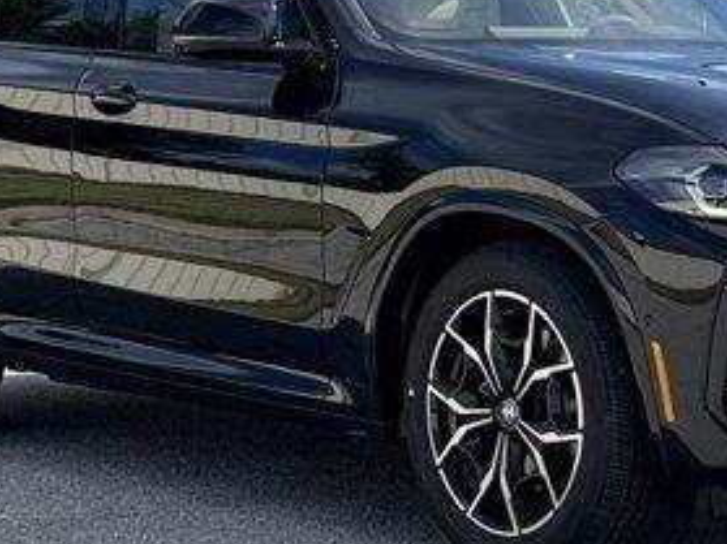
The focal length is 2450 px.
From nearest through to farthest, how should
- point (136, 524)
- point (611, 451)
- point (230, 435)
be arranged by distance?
point (611, 451), point (136, 524), point (230, 435)

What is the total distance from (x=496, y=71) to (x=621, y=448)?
1045mm

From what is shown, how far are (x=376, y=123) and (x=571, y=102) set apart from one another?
62cm

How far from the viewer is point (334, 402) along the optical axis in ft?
21.2

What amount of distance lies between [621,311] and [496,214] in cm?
46

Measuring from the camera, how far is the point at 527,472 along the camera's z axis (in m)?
5.94

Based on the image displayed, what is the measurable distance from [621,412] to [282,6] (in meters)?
1.71

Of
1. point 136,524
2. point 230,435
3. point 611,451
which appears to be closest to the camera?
point 611,451

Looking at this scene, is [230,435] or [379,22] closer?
[379,22]

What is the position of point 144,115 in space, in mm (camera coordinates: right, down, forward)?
(-625, -448, 7063)

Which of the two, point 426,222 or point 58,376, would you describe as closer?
point 426,222

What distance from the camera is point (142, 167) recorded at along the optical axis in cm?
705

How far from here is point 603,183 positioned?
569 centimetres

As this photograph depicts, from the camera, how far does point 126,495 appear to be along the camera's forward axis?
289 inches

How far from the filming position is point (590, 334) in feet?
18.8

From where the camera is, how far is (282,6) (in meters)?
6.75

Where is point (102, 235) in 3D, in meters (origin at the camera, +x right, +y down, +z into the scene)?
(-0.76, -0.11, 7.25)

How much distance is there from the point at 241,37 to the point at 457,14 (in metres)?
0.62

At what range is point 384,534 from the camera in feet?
21.8

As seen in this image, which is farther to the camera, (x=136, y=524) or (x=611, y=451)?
(x=136, y=524)

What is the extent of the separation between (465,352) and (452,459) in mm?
290

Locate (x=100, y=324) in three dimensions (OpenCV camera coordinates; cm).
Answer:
(-78, 15, 733)

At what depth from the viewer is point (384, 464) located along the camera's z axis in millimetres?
7736
